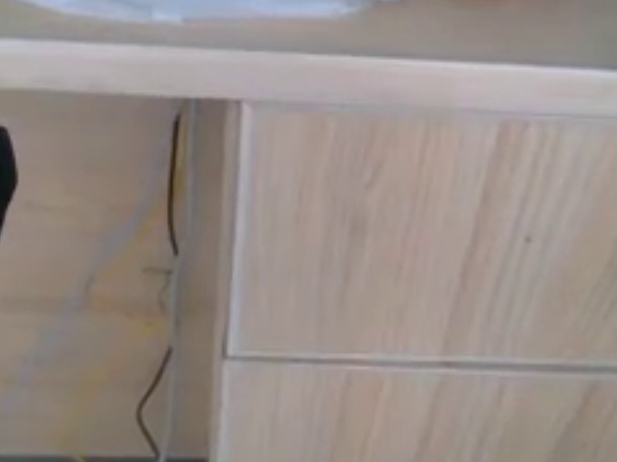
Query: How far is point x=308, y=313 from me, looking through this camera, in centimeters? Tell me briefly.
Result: Point x=308, y=313 appears at a camera distance of 35.2 centimeters.
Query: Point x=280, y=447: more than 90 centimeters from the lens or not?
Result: no
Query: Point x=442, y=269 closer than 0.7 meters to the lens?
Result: yes
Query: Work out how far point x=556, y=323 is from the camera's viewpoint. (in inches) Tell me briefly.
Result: Point x=556, y=323 appears at a camera distance of 14.3 inches.
